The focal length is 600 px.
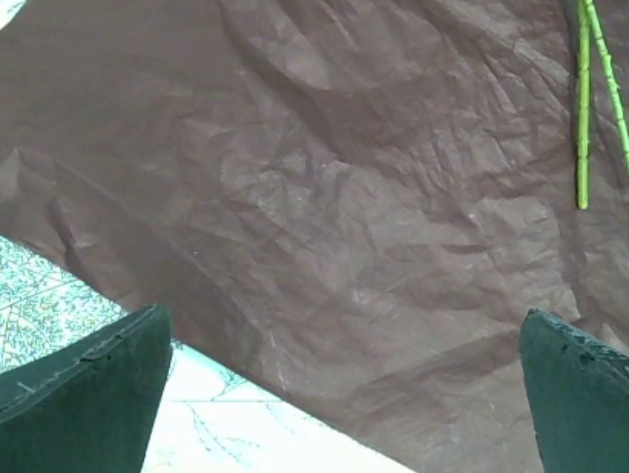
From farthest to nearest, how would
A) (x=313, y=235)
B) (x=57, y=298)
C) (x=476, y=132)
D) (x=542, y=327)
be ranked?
1. (x=476, y=132)
2. (x=313, y=235)
3. (x=57, y=298)
4. (x=542, y=327)

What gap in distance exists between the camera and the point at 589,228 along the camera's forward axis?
379mm

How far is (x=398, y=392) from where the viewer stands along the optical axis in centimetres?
33.5

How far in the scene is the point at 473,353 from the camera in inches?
13.70

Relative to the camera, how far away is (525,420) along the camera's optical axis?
0.349 meters

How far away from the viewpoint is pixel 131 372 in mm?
126

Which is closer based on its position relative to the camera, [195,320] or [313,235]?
[195,320]

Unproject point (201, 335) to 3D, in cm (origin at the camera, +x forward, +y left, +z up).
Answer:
(31.5, 5.8, -5.2)

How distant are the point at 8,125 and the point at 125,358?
23.2cm

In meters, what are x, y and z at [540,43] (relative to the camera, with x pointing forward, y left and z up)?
(0.387, -0.150, 0.128)

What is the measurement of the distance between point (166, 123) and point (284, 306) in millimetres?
117

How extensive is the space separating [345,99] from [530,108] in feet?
0.408

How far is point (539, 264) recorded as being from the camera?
0.367 m

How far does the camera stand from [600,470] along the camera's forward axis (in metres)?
0.098

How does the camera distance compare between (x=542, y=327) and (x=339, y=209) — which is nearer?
(x=542, y=327)

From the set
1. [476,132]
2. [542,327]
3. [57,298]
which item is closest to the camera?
[542,327]

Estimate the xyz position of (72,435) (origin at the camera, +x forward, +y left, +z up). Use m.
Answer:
(0.100, 0.040, -0.033)

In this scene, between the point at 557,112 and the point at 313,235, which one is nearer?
the point at 313,235

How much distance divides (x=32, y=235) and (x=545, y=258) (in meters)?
0.292

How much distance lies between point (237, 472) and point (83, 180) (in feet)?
0.556

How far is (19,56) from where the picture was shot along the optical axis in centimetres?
31.2

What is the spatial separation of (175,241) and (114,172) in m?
0.047

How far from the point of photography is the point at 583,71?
380 millimetres
